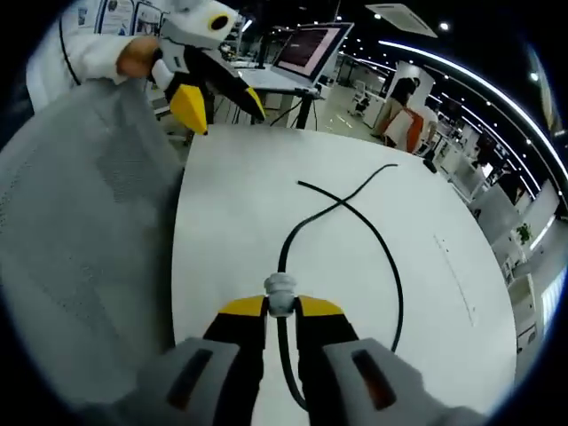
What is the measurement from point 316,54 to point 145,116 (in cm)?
46.6

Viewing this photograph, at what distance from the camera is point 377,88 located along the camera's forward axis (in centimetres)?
389.8

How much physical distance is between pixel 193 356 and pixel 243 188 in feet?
0.996

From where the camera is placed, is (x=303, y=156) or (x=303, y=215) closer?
(x=303, y=215)

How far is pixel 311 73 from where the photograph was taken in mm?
405

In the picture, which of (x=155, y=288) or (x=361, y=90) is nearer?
(x=155, y=288)

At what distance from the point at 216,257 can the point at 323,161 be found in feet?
1.160

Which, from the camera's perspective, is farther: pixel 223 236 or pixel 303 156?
pixel 303 156

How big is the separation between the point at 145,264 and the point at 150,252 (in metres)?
0.021

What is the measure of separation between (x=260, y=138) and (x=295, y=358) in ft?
1.576

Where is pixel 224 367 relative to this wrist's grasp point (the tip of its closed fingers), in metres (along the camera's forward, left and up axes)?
(-0.083, 0.023, 0.012)

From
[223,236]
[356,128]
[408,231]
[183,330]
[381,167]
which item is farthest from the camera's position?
[356,128]

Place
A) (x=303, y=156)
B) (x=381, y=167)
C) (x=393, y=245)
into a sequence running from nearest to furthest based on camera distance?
1. (x=393, y=245)
2. (x=303, y=156)
3. (x=381, y=167)

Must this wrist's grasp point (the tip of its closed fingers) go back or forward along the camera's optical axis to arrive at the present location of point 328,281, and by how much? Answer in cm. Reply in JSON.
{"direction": "forward", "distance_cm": 11.9}

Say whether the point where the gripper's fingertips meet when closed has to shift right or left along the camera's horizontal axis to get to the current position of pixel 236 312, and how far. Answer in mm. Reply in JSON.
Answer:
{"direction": "left", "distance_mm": 28}

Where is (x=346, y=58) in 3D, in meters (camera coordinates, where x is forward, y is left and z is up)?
(3.861, -1.874, 4.596)

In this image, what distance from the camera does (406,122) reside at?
6.743 feet

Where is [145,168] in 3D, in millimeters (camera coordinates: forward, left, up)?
(229, 215, 71)

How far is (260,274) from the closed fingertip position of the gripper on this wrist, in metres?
0.113

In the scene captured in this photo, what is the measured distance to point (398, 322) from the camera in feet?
0.695

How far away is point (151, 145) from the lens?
9.49 inches

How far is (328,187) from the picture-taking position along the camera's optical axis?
388 mm

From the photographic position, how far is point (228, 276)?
220mm

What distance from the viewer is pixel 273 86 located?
1.253 feet

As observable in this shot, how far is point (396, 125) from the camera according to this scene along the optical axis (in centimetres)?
226.4

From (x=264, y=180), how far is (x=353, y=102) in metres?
4.493

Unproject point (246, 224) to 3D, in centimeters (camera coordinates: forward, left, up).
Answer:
(28.1, 5.6, -1.6)
